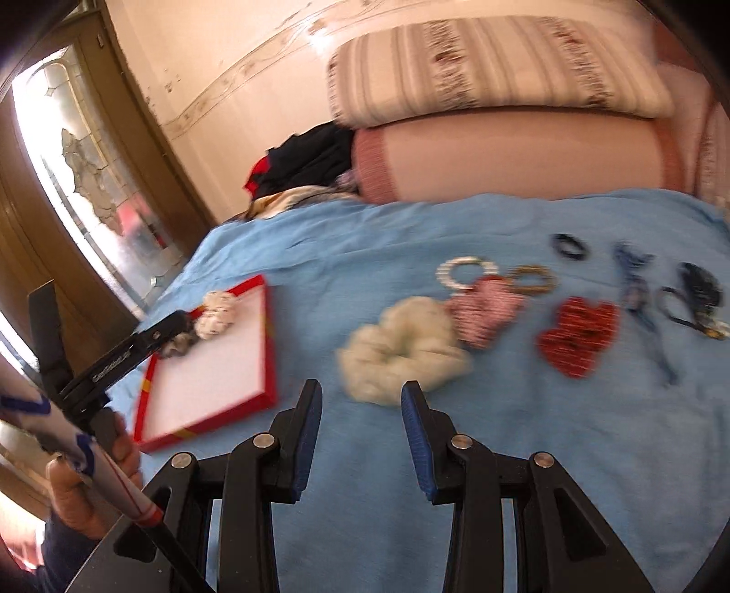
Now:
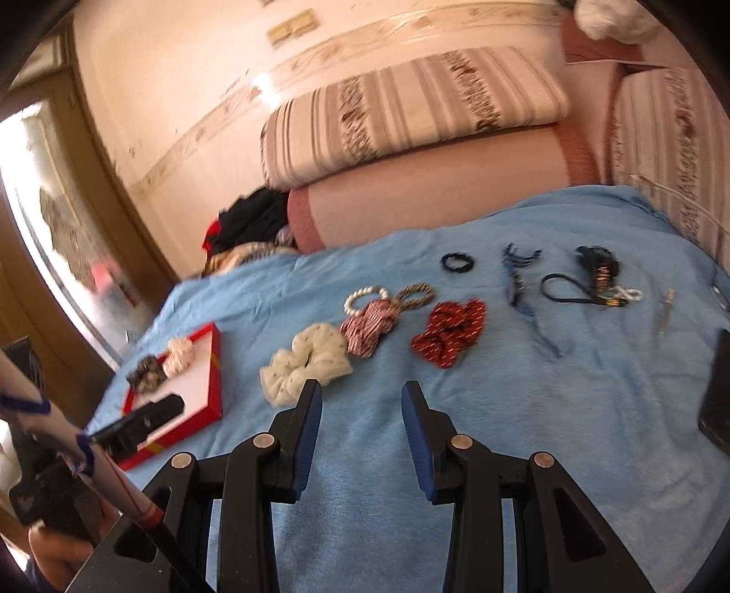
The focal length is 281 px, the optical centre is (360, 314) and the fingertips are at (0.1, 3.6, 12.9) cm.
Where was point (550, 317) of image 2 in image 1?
[665, 336]
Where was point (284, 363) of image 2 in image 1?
[374, 346]
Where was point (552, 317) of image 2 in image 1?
[667, 337]
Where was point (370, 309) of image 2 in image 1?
[488, 288]
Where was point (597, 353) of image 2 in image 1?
[700, 386]
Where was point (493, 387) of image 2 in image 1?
[615, 407]
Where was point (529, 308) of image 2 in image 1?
[651, 321]
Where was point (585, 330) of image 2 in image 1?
[691, 357]
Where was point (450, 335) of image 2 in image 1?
[583, 340]
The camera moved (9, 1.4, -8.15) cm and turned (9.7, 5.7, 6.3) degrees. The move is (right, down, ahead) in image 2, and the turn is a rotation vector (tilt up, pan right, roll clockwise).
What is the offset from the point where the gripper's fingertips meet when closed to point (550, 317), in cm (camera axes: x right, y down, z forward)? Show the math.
In image 1: (665, 336)
Lens distortion: too large to triangulate
Depth ≈ 26.4 cm
Right of the camera ≈ 21.4 cm
Down from the camera ≈ 0.3 cm
Offset = (right, down, depth) − fingertips = (21.4, 0.3, 26.4) − (0.1, 3.6, 12.9) = (21.3, -3.3, 13.5) cm
Between the fingers? no
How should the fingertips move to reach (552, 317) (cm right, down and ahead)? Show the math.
In image 1: (667, 337)
Lens distortion: too large to triangulate
Depth ≈ 26.2 cm
Right of the camera ≈ 21.7 cm
Down from the camera ≈ 0.3 cm
Offset = (right, down, depth) − fingertips = (21.7, 0.3, 26.2) − (0.1, 3.6, 12.9) = (21.6, -3.3, 13.3) cm
Between the fingers? no
